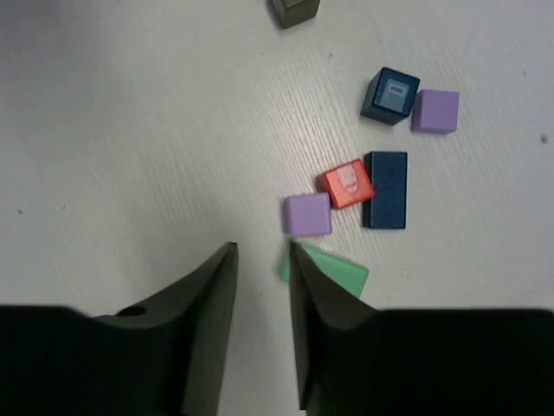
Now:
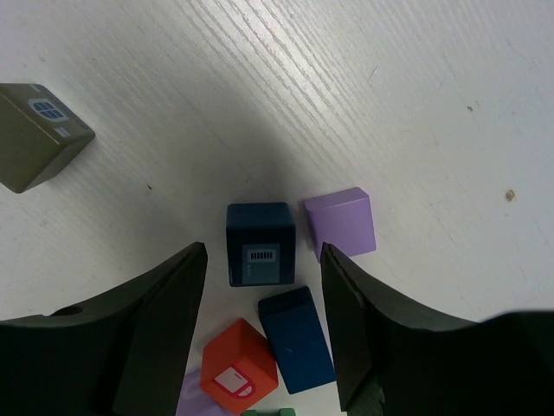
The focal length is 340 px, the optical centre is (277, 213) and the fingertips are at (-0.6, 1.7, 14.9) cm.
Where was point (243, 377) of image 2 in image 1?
[355, 175]
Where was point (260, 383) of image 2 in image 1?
[363, 186]
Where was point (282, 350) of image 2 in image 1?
[376, 183]
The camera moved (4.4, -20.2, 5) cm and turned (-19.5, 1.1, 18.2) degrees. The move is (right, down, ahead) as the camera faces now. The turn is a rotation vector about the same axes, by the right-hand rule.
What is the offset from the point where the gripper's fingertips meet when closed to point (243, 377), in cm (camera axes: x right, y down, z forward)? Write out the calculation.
In image 1: (355, 175)
Lens distortion: small
Without the rotation = (355, 175) rotated by (19.5, -1.1, -18.2) degrees = (320, 25)
Disparity in y = 25 - 377 = -352 px
Pixels from centre = 25 - 213 = -188 px
Depth = (focal length * move down - pixels from centre * move ahead) / disparity = (340 * (-20.2) - (-188) * 5) / (-352) = (-6868 - (-940)) / (-352) = -5928 / (-352) = 16.8 cm
Right of the camera = (x - centre x) * depth / focal length = (243 - 277) * 16.8 / 340 = -1.7 cm
Down from the camera = (y - centre y) * depth / focal length = (377 - 213) * 16.8 / 340 = 8.1 cm
Offset = (right, down, depth) - fingertips = (-1.7, 8.1, 16.8) - (-0.6, 1.7, 14.9) = (-1.1, 6.4, 1.9) cm
Between the fingers? no
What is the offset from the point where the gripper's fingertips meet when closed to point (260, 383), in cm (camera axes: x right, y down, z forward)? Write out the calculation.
In image 1: (363, 186)
Lens distortion: small
Without the rotation = (363, 186) rotated by (19.5, -1.1, -18.2) degrees = (331, 35)
Disparity in y = 35 - 383 = -348 px
Pixels from centre = 35 - 213 = -178 px
Depth = (focal length * move down - pixels from centre * move ahead) / disparity = (340 * (-20.2) - (-178) * 5) / (-348) = (-6868 - (-890)) / (-348) = -5978 / (-348) = 17.2 cm
Right of the camera = (x - centre x) * depth / focal length = (260 - 277) * 17.2 / 340 = -0.9 cm
Down from the camera = (y - centre y) * depth / focal length = (383 - 213) * 17.2 / 340 = 8.6 cm
Offset = (right, down, depth) - fingertips = (-0.9, 8.6, 17.2) - (-0.6, 1.7, 14.9) = (-0.3, 6.9, 2.3) cm
Between the fingers? no
